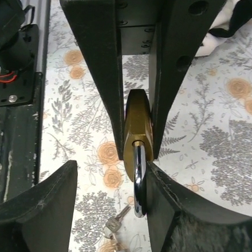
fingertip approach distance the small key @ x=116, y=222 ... 1.8 in.
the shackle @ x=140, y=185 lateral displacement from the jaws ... Right by 0.6 in.
